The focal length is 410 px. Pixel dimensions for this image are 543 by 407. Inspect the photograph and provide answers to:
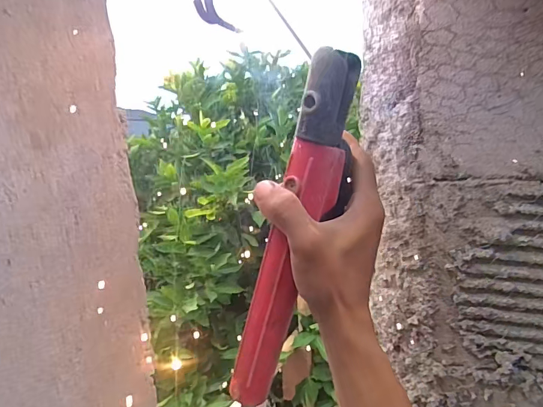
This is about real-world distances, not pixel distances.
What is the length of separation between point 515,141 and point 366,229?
189mm

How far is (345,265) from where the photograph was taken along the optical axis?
0.929 ft

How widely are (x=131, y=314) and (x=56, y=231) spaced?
0.420ft

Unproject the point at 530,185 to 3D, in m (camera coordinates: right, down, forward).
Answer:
(0.245, -0.017, 0.359)

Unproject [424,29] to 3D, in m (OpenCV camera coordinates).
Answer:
(0.147, -0.166, 0.378)

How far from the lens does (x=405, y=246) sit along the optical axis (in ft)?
1.39

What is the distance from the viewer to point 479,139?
0.37 m

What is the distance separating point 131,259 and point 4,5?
23.5 cm

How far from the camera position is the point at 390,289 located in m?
0.45

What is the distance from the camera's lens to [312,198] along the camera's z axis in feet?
0.93

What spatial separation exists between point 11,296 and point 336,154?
0.848 ft

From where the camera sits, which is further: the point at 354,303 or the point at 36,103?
the point at 36,103

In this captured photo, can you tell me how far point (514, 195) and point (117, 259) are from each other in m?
0.39

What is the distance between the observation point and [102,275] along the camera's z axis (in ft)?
1.33

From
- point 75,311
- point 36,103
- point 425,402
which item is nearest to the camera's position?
point 36,103

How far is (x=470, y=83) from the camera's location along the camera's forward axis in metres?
0.37

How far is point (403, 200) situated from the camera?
414mm

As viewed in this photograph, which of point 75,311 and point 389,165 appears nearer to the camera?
point 75,311

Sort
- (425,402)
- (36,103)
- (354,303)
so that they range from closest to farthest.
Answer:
(354,303) < (36,103) < (425,402)

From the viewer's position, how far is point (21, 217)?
0.33m

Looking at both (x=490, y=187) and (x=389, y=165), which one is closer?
(x=490, y=187)

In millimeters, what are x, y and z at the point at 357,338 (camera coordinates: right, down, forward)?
(62, 96, 281)
